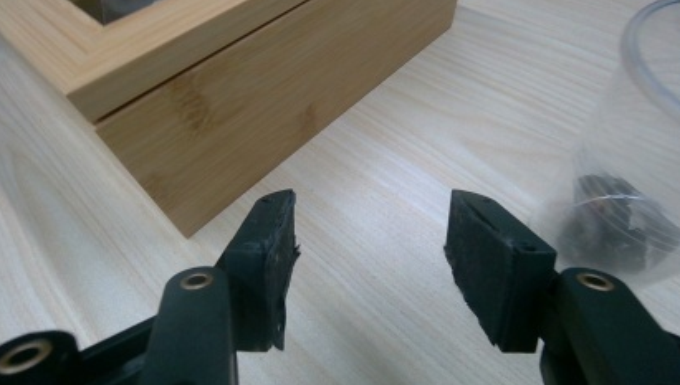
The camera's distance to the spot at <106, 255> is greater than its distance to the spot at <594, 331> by 11.4 cm.
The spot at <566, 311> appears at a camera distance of 6.3 cm.
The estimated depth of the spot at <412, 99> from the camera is 21.9 cm.
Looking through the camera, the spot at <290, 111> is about 17.6 cm away.
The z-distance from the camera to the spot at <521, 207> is 17.3 cm.
